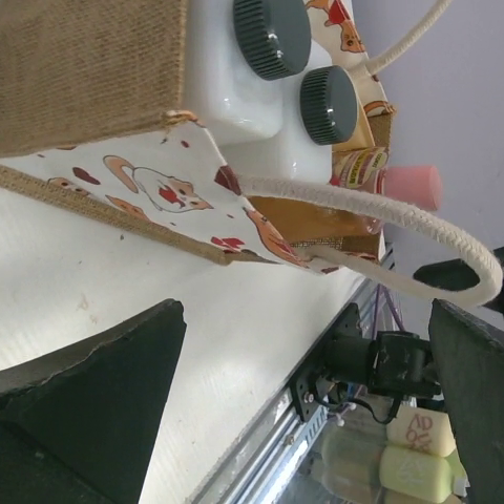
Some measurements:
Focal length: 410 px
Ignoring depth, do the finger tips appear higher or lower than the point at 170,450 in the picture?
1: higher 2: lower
1
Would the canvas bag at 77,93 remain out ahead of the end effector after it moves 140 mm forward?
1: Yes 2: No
2
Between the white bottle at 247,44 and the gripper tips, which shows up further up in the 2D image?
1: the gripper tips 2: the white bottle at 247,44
2
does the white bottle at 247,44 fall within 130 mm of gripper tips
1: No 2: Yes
2
